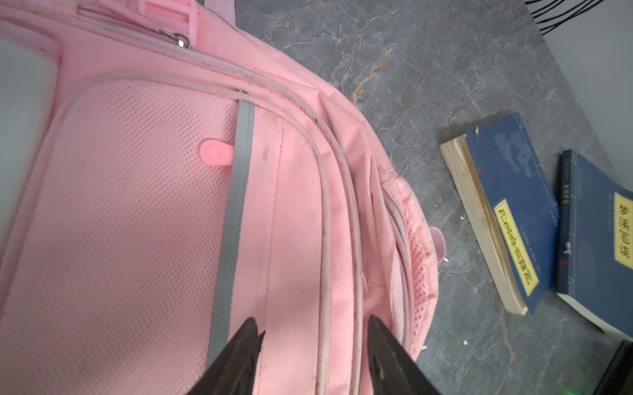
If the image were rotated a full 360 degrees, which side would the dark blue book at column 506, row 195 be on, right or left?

right

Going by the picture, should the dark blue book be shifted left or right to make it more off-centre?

right

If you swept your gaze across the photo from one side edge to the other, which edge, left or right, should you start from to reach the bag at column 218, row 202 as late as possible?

right

